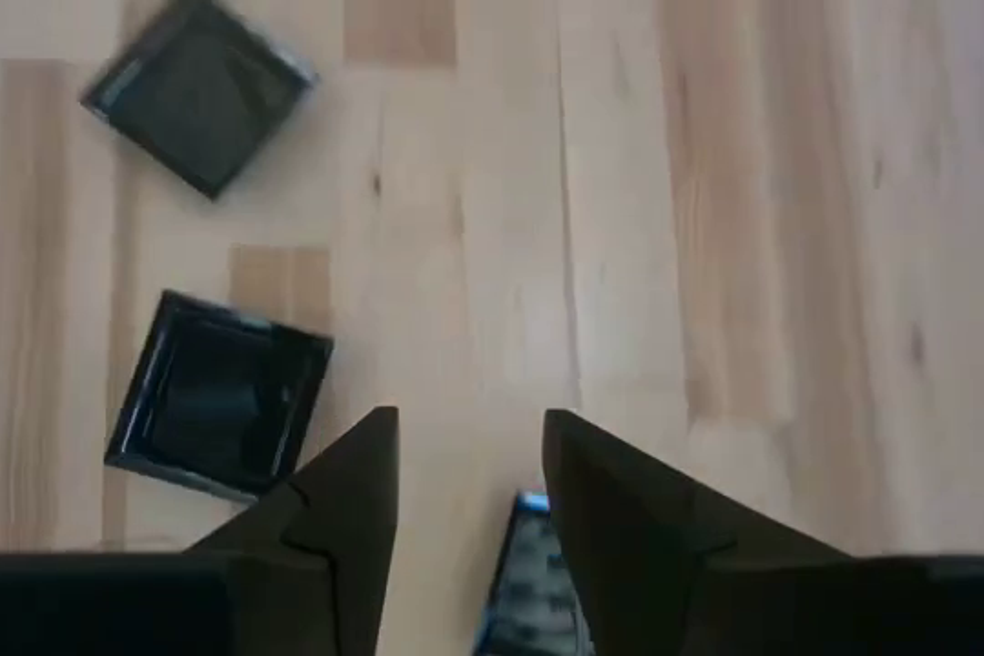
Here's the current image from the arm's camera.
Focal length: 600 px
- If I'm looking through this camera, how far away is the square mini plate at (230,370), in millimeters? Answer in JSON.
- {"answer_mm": 212}
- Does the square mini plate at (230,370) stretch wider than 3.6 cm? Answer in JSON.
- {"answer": true}
